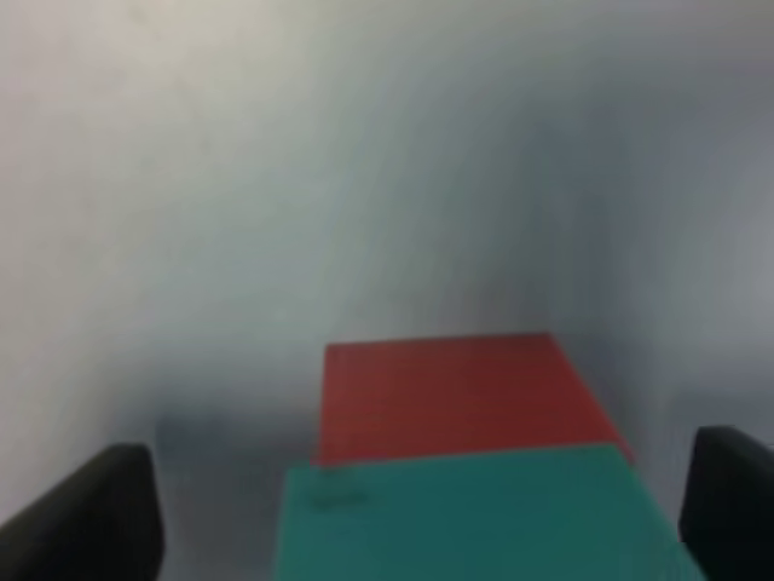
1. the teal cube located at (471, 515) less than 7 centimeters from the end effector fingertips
yep
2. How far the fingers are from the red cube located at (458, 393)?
About 1.8 centimeters from the red cube located at (458, 393).
